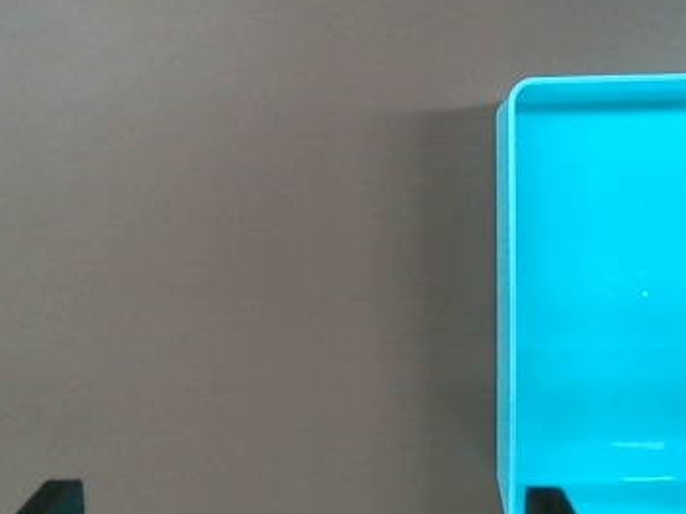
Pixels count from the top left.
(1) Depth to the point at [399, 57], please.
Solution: 54.5 centimeters.
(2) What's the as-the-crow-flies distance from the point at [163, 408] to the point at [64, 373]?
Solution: 8.2 centimeters.
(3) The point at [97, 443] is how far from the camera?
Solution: 60.2 centimeters.
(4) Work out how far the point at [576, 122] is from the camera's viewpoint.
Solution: 54.8 centimeters.
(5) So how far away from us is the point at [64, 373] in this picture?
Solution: 59.3 centimeters.
